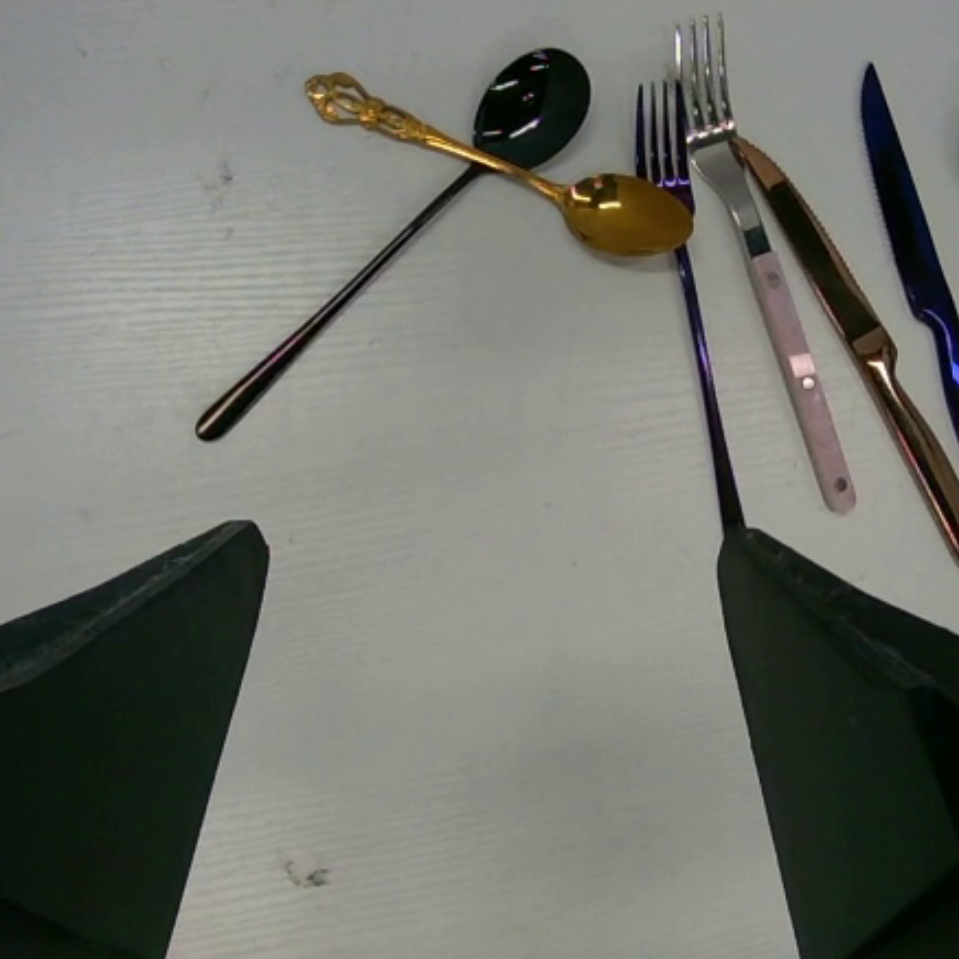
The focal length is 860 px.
If the copper knife at column 865, row 334 rolls and bumps the black spoon at column 534, row 108, does the black spoon at column 534, row 108 get pushed right or left as the camera sees it?
=> Left.
Nudging the copper knife at column 865, row 334 so it sits further from the image's vertical centre line means moving it which way, left or right?
=> Right.
Someone behind the camera is looking at the gold spoon at column 615, row 213. Which way should they turn their head to see the blue knife at column 914, row 251, right or left?
=> Right.
